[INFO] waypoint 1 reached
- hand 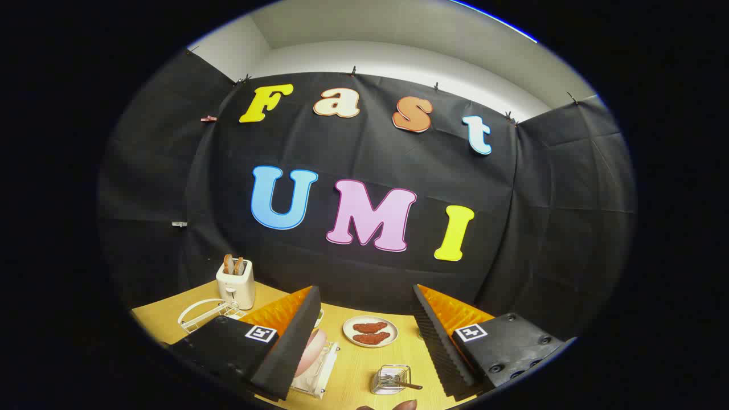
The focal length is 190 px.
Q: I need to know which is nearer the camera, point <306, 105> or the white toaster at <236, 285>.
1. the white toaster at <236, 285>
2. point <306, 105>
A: 1
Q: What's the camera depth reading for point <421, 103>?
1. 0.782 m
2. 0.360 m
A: 1
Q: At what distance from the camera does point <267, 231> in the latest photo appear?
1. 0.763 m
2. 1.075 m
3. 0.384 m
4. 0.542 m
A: 1
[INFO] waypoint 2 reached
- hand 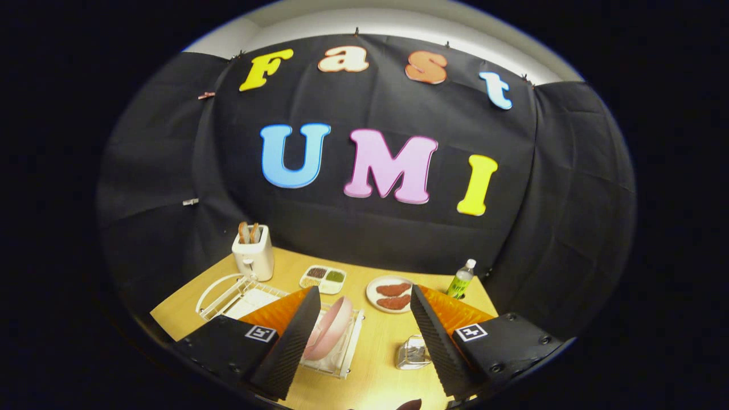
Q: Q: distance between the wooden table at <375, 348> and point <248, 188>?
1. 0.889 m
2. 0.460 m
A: 1
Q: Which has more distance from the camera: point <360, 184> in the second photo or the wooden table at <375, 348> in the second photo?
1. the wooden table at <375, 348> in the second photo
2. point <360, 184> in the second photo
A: 2
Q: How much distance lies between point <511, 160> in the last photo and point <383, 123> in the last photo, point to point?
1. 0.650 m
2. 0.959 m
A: 1
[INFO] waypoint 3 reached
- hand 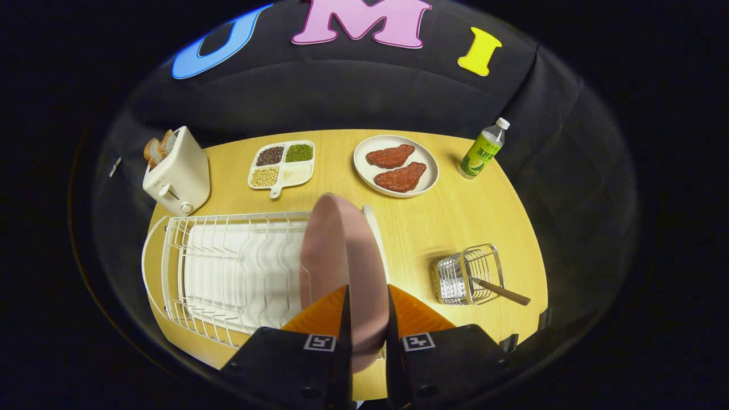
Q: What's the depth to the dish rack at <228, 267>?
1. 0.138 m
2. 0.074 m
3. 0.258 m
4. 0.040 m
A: 3
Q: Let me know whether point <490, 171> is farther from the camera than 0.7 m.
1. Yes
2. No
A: 2
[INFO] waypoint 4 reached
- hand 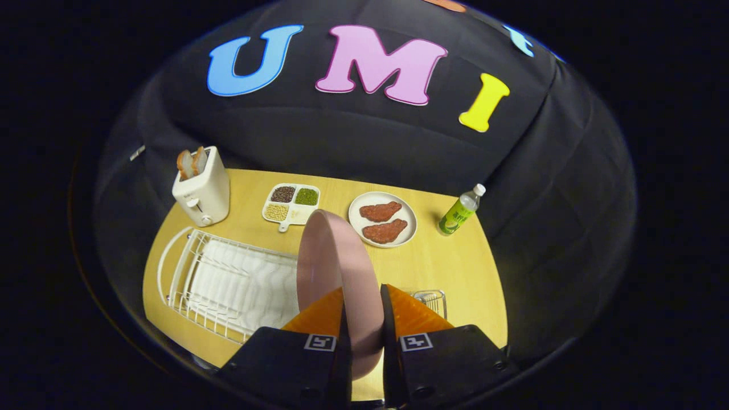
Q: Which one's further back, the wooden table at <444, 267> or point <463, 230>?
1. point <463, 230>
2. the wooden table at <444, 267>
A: 1
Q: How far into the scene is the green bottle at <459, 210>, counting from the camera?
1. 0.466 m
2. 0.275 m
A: 1
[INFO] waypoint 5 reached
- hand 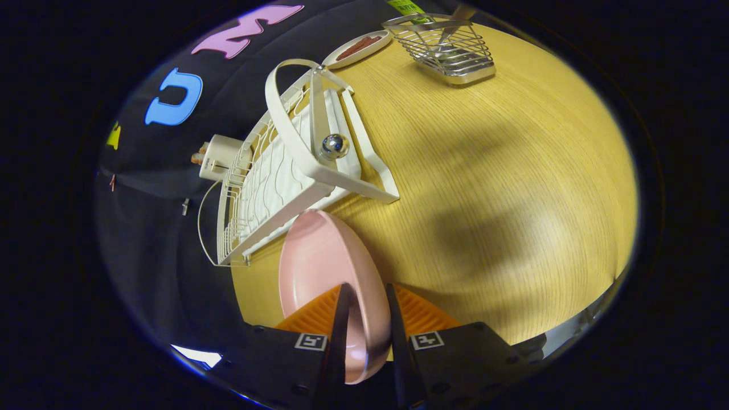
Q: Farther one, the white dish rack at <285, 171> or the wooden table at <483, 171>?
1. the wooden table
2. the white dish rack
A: 2
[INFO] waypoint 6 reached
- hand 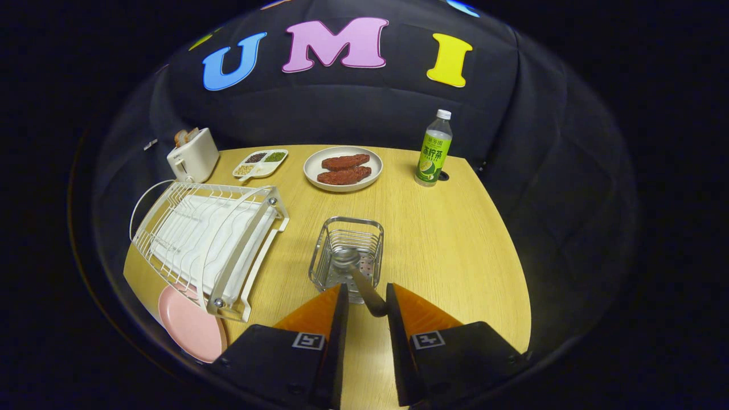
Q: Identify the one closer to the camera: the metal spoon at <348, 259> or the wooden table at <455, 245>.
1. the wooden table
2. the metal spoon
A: 2
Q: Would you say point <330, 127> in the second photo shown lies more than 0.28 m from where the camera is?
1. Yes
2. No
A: 1
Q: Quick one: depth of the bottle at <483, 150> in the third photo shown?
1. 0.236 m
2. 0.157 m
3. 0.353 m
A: 3
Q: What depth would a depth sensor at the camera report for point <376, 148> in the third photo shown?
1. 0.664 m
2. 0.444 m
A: 2
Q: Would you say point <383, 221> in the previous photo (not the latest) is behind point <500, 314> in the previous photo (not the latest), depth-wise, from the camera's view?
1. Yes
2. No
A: 1
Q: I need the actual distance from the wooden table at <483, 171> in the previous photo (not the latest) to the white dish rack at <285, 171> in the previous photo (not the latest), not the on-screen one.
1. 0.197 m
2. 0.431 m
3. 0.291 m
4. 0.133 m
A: 3
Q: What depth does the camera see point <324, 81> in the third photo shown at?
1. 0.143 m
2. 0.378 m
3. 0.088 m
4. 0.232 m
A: 2
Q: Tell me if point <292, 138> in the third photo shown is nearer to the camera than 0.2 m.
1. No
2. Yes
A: 1
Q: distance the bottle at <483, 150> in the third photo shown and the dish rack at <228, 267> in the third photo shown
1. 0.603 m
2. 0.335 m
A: 1
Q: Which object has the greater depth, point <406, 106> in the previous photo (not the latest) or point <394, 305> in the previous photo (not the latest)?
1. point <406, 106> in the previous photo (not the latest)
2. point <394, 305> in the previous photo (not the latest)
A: 1
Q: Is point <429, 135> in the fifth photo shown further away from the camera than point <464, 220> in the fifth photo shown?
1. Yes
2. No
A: 1
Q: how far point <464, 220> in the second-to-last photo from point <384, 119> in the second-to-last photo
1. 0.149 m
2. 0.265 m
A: 1
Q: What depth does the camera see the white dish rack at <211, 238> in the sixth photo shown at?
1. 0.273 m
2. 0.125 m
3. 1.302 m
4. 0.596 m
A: 1
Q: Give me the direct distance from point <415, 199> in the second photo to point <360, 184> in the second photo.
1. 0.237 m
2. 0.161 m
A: 1
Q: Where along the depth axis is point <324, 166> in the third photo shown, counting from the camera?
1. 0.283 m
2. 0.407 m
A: 2
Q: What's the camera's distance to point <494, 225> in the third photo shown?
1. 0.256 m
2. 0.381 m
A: 2
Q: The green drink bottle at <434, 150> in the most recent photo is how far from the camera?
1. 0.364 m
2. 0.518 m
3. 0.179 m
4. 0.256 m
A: 1
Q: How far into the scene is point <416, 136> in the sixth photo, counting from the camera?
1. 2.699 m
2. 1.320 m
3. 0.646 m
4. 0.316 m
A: 3
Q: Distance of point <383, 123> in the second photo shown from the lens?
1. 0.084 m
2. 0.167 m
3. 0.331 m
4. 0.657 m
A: 4
